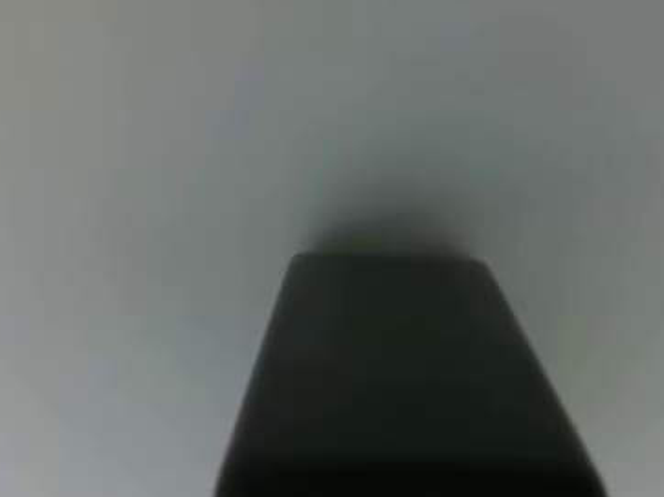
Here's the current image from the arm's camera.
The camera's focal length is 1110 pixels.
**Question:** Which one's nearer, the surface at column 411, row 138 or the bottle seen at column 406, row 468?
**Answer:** the bottle seen at column 406, row 468

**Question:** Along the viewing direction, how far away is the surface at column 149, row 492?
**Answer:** 17.7 centimeters

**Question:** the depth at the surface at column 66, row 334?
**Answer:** 17.3 centimeters

